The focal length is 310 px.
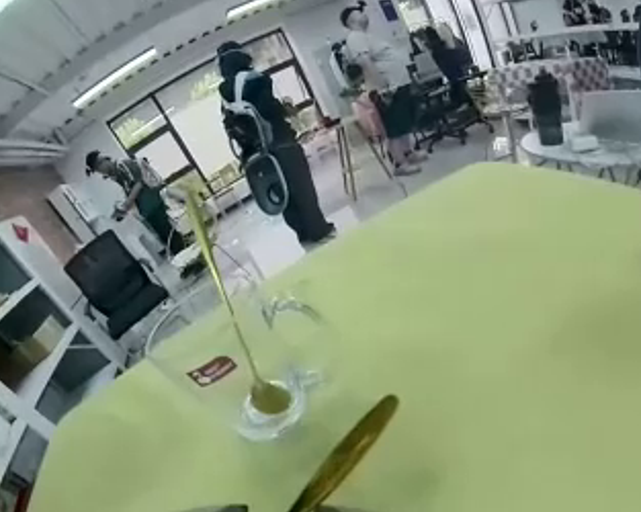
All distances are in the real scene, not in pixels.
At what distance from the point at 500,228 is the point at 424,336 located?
150 mm

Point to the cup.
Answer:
(283, 361)

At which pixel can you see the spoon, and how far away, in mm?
[328, 467], 144 mm

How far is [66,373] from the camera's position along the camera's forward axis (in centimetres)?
171.9

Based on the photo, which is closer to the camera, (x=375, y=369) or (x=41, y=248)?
(x=375, y=369)

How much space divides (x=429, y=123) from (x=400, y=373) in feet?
11.872

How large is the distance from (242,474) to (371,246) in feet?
0.885

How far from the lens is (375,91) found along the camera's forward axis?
2.683 metres

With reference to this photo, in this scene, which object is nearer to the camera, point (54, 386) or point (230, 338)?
point (230, 338)

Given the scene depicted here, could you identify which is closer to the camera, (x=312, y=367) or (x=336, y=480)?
(x=336, y=480)

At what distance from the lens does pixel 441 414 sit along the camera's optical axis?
0.151m

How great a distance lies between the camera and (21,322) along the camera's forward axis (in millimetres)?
1503

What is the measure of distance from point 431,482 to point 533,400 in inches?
2.71

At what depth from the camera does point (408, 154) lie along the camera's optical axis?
3101 mm

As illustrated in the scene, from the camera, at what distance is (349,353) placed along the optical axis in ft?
0.737

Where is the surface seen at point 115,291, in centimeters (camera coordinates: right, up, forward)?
(-141.0, -17.8, 188.1)

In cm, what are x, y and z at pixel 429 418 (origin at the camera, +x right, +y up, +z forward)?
(6.3, -8.6, 15.2)

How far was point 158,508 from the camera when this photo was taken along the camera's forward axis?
0.153 meters

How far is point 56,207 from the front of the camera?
10.422ft
